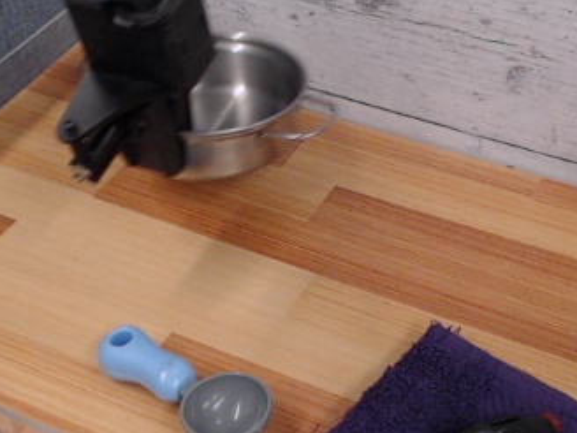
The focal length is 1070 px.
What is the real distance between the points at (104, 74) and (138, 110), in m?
0.019
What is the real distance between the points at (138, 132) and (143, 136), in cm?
0.3
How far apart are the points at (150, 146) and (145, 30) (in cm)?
6.3
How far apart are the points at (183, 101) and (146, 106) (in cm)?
2.9
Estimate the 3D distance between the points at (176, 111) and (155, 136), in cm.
2.8
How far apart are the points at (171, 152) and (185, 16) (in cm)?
7.7
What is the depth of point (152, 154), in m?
0.477
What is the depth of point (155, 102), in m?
0.445
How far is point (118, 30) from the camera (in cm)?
41.1
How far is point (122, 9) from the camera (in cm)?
40.0
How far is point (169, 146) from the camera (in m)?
0.467
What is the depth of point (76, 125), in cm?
41.9
